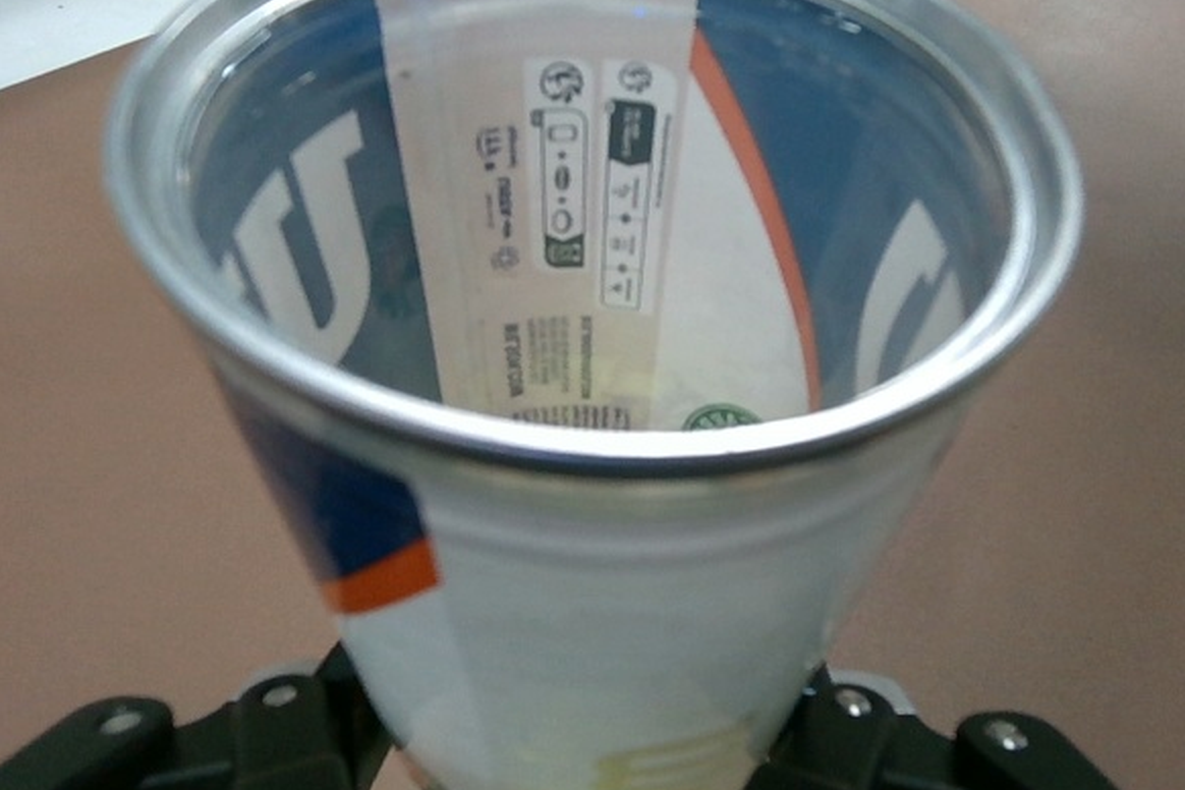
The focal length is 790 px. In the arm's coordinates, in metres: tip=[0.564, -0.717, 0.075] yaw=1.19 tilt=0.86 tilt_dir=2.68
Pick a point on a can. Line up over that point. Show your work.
Can: at (589, 365)
Going straight down, the gripper lands at: (577, 763)
Offset right in the image ≈ -0.003 m
Offset up in the image ≈ 0.037 m
Image right, in the arm's axes = (cos(yaw), sin(yaw)) = (cos(1.19), sin(1.19)) = (0.372, 0.928)
Image up, in the arm's axes = (-sin(yaw), cos(yaw)) = (-0.928, 0.372)
Move = offset right × image right + offset up × image up = -0.003 × (0.372, 0.928) + 0.037 × (-0.928, 0.372) = (-0.035, 0.011) m
Target = tip + move = (0.564, -0.717) + (-0.035, 0.011) = (0.529, -0.706) m
Length of the move = √((-0.035)² + 0.011²) = 0.037 m
Lined up before the move (within 0.02 m)? 0.037 ≥ 0.02, so no
